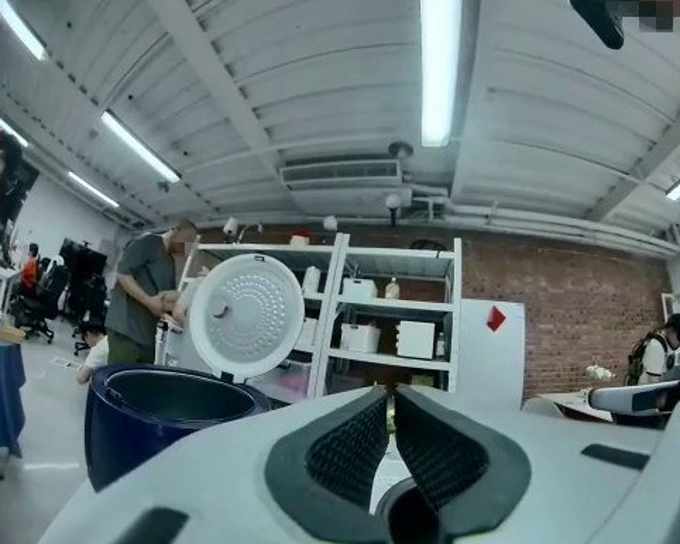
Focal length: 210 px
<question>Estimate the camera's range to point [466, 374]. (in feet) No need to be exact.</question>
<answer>4</answer>
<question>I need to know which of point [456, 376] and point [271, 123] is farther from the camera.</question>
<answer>point [271, 123]</answer>
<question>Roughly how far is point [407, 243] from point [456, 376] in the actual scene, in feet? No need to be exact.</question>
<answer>5</answer>
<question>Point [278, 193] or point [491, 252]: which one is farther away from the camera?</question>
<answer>point [278, 193]</answer>
